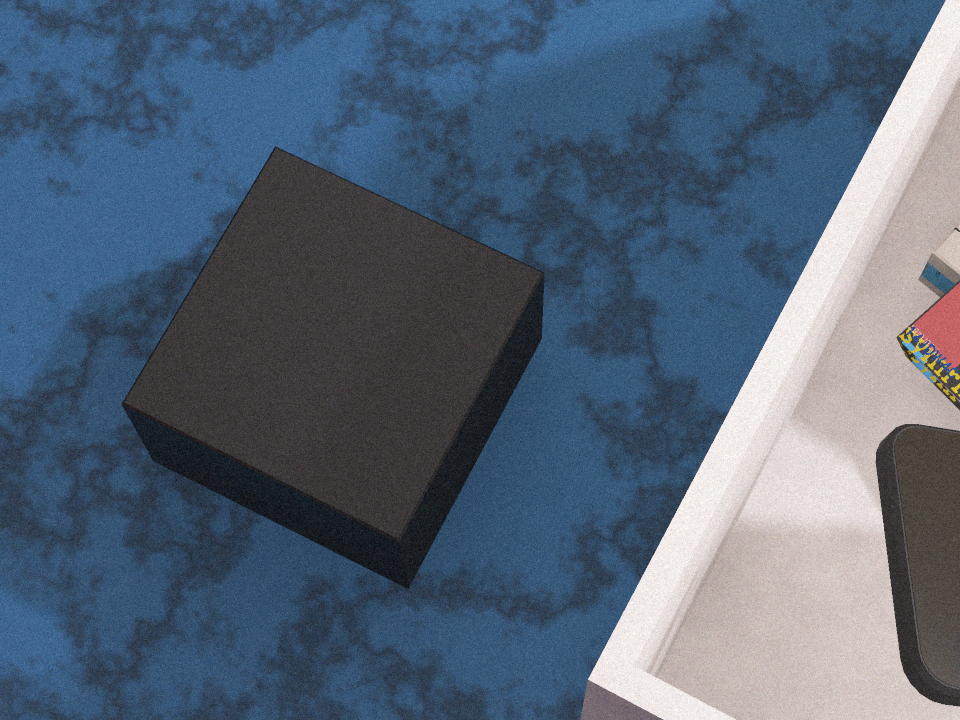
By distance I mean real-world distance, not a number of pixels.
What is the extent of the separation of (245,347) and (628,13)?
0.213 metres

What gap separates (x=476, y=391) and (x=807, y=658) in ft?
0.479

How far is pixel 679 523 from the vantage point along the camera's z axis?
488mm

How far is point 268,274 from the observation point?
0.677m

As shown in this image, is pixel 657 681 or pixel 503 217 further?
pixel 503 217

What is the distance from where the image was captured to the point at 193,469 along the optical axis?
70.2 cm

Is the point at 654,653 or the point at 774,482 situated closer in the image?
the point at 654,653

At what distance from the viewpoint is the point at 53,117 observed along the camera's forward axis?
0.769 metres

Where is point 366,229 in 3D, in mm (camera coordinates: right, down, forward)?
(-37, -43, 682)

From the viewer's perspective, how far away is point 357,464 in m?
0.655

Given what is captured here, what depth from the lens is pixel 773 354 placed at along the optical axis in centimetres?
50.1

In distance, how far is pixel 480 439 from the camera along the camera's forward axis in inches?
27.89

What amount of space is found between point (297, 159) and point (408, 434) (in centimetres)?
10.3

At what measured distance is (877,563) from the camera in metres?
0.706

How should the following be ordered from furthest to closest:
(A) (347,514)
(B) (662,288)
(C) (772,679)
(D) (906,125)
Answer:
1. (B) (662,288)
2. (C) (772,679)
3. (A) (347,514)
4. (D) (906,125)

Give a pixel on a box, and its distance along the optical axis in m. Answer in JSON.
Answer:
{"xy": [339, 365], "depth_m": 0.666}

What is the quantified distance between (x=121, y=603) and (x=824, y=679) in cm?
23.8

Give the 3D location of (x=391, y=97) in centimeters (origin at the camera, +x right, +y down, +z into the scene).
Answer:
(-3.3, -9.7, 77.0)
